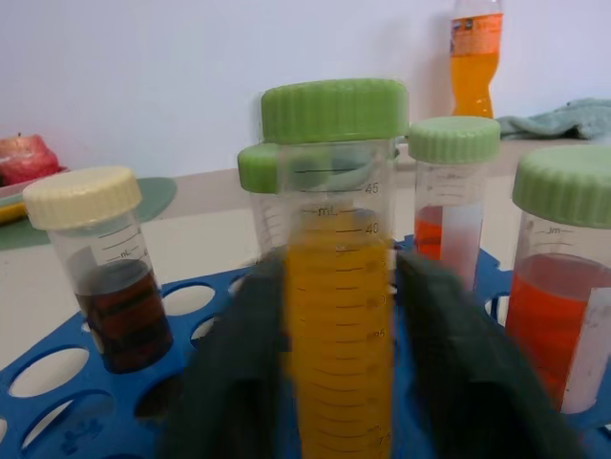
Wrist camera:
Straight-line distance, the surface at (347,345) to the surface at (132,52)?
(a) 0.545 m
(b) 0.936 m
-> a
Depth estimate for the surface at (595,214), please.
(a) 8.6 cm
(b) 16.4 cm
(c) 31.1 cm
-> a
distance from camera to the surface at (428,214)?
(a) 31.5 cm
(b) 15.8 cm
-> b
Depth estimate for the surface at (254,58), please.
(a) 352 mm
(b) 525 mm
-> b
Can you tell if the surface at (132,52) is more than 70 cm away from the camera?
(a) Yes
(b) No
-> b
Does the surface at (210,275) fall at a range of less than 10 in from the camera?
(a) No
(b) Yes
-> b
